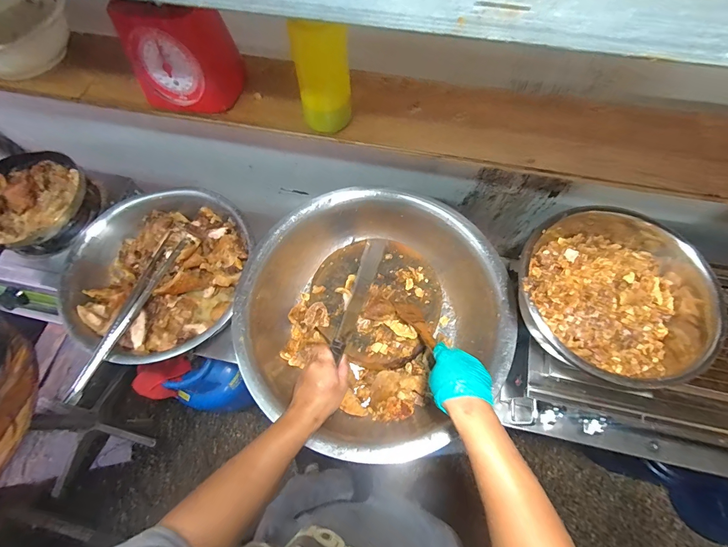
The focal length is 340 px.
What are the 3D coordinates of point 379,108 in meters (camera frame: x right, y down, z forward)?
(0.024, -0.249, 0.516)

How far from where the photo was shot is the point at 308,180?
113.7 cm

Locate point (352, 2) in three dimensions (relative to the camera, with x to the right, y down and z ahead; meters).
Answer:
(-0.006, -0.143, 0.180)

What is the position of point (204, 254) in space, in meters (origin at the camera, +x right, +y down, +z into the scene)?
(-0.377, -0.045, 0.807)

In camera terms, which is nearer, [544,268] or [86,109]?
[544,268]

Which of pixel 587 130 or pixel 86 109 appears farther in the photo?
pixel 86 109

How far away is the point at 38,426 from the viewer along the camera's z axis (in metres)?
1.515

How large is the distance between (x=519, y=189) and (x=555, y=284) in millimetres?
350

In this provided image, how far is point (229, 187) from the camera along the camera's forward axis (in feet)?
3.971

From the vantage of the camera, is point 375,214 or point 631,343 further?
point 375,214

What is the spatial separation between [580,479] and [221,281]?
5.145 feet

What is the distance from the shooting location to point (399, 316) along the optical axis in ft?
2.360

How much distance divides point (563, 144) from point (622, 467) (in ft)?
4.903

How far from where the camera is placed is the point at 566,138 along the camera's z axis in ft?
1.548

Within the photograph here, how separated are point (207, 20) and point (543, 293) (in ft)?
2.180

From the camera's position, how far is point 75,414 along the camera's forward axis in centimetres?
157.3

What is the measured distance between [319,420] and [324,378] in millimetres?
67

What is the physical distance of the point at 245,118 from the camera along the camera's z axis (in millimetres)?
529

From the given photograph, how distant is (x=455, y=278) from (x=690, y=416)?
47.7cm

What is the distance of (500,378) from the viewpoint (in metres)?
0.624

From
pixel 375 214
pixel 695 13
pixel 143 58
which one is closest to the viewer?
pixel 695 13

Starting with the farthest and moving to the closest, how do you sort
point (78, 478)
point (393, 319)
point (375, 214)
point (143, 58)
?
point (78, 478) > point (375, 214) > point (393, 319) > point (143, 58)

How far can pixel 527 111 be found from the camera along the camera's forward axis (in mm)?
503
